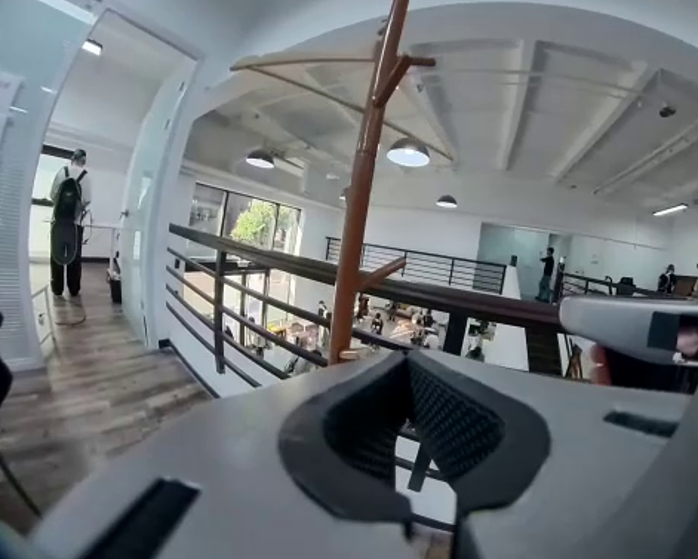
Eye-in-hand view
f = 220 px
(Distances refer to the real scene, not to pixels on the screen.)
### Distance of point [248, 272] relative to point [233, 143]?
Around 315 cm

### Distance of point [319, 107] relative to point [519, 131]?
Around 376 cm

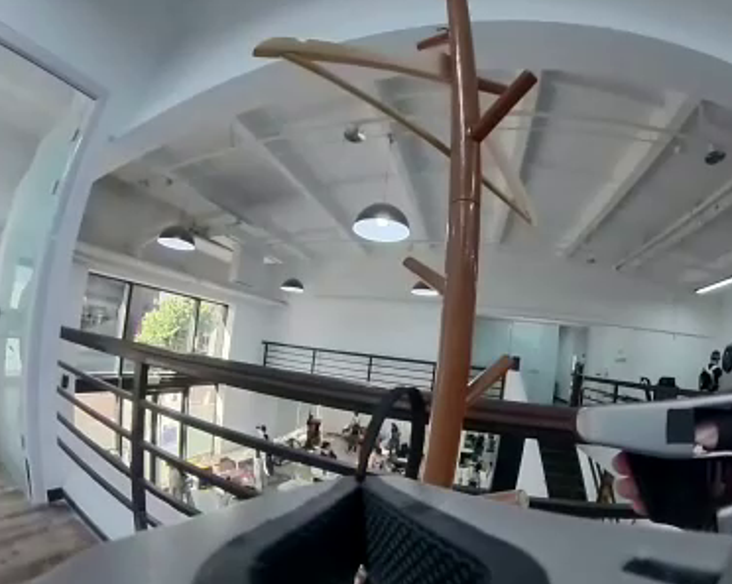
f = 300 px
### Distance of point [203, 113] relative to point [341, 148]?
Around 242 cm

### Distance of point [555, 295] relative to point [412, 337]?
Around 299 cm

